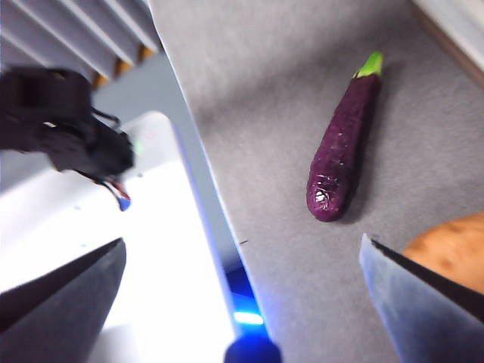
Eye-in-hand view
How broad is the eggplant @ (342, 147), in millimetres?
38
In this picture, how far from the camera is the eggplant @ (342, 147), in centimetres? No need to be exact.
30
